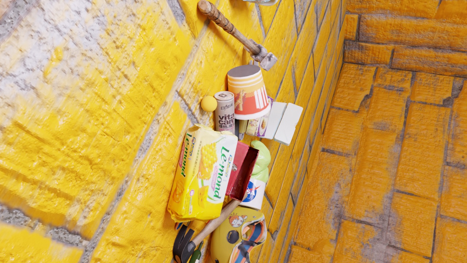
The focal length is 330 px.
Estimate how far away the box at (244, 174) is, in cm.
96.5
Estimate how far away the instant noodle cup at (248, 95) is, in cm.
95.9
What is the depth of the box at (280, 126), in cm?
133.3
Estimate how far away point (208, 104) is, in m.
0.813
